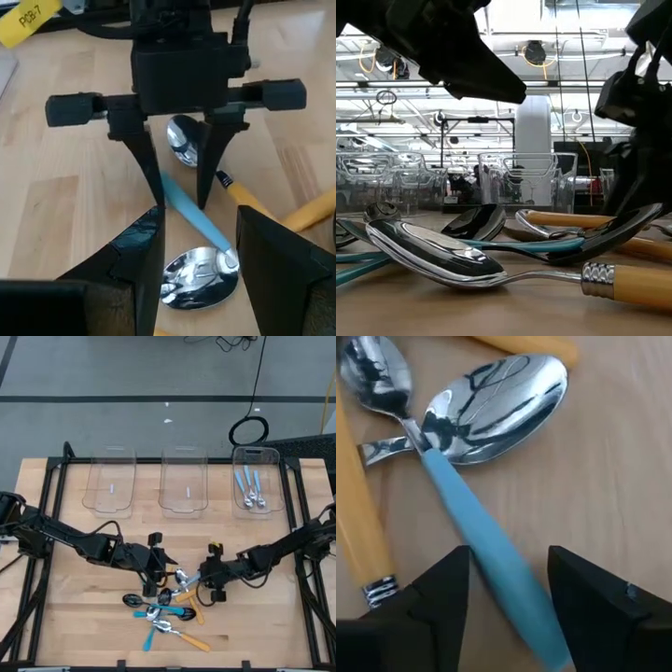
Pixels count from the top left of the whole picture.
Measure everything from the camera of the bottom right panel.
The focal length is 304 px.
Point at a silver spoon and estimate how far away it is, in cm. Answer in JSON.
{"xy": [499, 400], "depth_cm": 11.4}
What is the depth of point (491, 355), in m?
0.143
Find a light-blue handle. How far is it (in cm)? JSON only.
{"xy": [491, 546], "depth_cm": 10.4}
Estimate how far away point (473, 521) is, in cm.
10.7
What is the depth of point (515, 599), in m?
0.099
